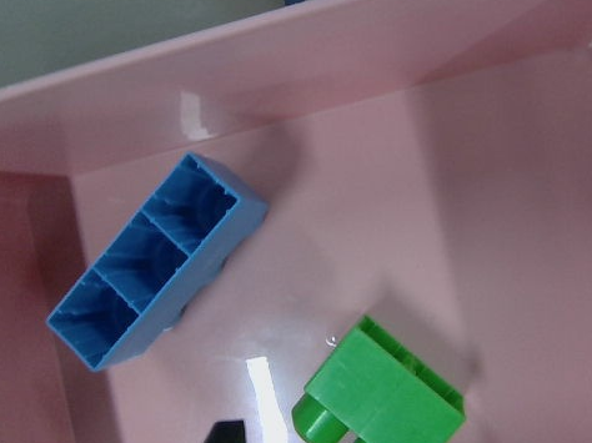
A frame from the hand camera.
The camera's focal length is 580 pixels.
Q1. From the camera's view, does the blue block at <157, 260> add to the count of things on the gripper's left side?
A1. yes

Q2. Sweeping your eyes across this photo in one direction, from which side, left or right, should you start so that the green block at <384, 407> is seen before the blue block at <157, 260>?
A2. right

